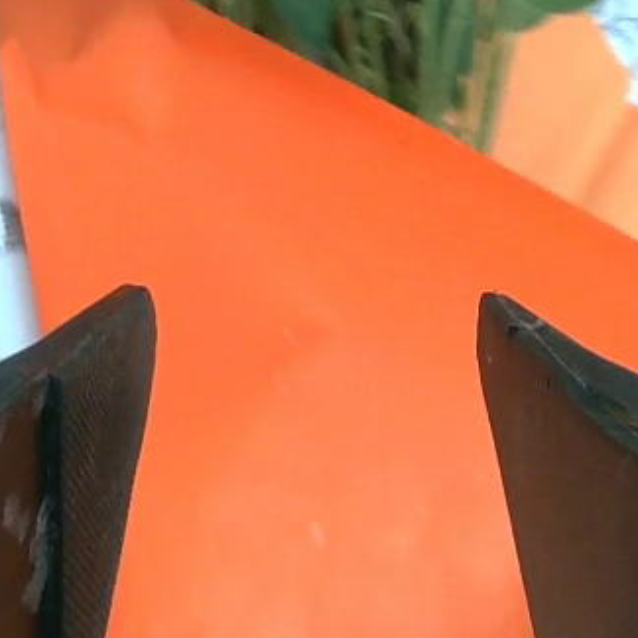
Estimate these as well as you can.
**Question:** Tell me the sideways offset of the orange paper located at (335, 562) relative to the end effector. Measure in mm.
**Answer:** 8 millimetres right

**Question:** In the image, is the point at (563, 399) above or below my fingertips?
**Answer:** below

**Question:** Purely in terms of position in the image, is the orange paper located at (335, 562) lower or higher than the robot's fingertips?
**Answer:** lower

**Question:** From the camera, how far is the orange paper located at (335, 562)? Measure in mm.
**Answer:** about 262 millimetres

